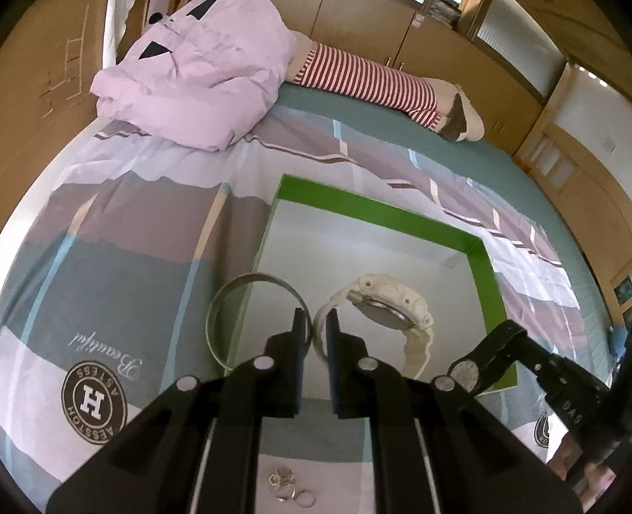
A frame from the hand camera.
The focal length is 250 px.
Q: Okay, the green box at (491, 278) versus the bed at (111, 246): which one's closer to the camera? Format: JSON
A: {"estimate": "bed"}
Q: Okay, point (471, 170) versus point (259, 156): which one's closer to the camera? Format: JSON
A: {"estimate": "point (259, 156)"}
Q: Okay, point (448, 302) versus point (165, 349): which one's closer to the camera? Format: JSON
A: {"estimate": "point (165, 349)"}
